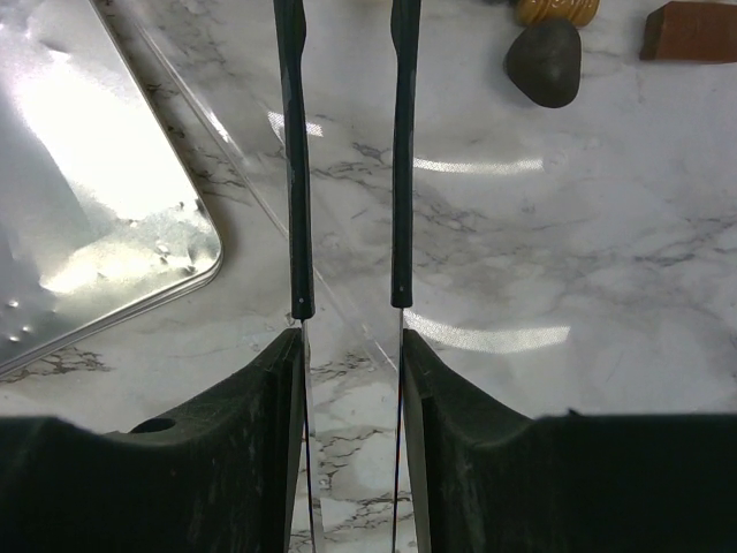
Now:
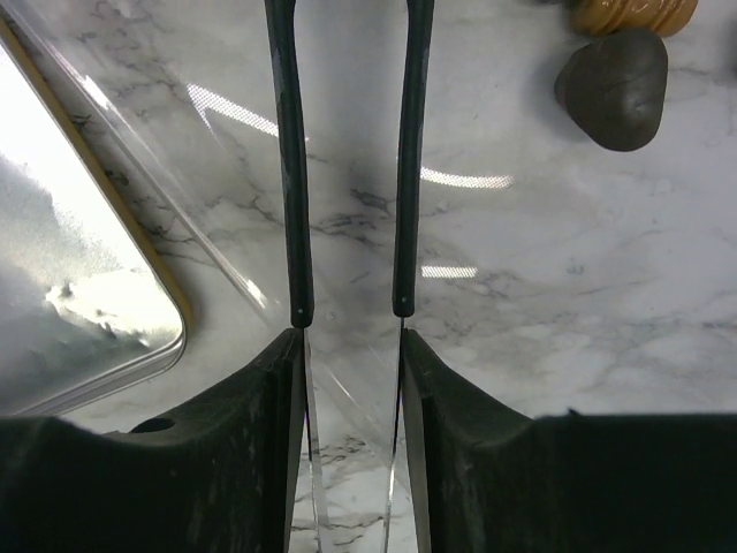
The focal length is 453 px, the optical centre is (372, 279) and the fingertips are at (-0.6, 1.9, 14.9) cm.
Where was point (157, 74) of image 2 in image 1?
[211, 54]
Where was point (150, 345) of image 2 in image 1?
[192, 268]
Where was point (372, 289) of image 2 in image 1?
[368, 224]
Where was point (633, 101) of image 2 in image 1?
[558, 71]
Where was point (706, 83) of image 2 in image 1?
[618, 63]
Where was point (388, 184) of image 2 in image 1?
[381, 139]
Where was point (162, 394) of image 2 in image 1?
[199, 312]
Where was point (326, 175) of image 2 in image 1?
[333, 131]
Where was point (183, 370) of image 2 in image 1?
[217, 291]
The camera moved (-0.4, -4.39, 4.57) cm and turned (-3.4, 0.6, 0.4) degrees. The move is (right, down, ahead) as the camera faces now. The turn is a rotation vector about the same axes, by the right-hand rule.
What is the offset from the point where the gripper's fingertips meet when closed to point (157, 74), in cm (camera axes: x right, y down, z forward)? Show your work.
In image 1: (211, 54)
Lens distortion: small
With the camera's turn undone = (211, 54) rotated by (3.4, -0.6, -0.4) degrees = (199, 20)
Shift in y = 20 - 74 = -54 px
Pixels from centre = 20 - 279 = -259 px
Depth = (focal length × move down - pixels from centre × move ahead) / shift = (453 × (-4.39) - (-259) × 4.57) / (-54) = (-1988.67 - (-1183.63)) / (-54) = -805.04 / (-54) = 14.9 cm
Right of the camera = (x - centre x) × depth / focal length = (157 - 372) × 14.9 / 453 = -7.1 cm
Down from the camera = (y - centre y) × depth / focal length = (74 - 279) × 14.9 / 453 = -6.7 cm
From the fingertips = (right, down, depth) - fingertips = (-7.1, -6.7, 14.9) - (-0.6, 1.9, 14.9) = (-6.5, -8.6, 0.0) cm
Between the fingers? no
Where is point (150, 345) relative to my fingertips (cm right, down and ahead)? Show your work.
In image 1: (192, 268)
Lens distortion: small
With the camera's turn undone = (192, 268) rotated by (3.4, -0.6, -0.4) degrees = (186, 242)
Shift in y = 242 - 345 = -103 px
Pixels from centre = 242 - 279 = -37 px
Depth = (focal length × move down - pixels from centre × move ahead) / shift = (453 × (-4.39) - (-37) × 4.57) / (-103) = (-1988.67 - (-169.09)) / (-103) = -1819.58 / (-103) = 17.7 cm
Right of the camera = (x - centre x) × depth / focal length = (150 - 372) × 17.7 / 453 = -8.7 cm
Down from the camera = (y - centre y) × depth / focal length = (345 - 279) × 17.7 / 453 = 2.6 cm
From the fingertips = (right, down, depth) - fingertips = (-8.7, 2.6, 17.7) - (-0.6, 1.9, 14.9) = (-8.1, 0.7, 2.8) cm
Between the fingers? no
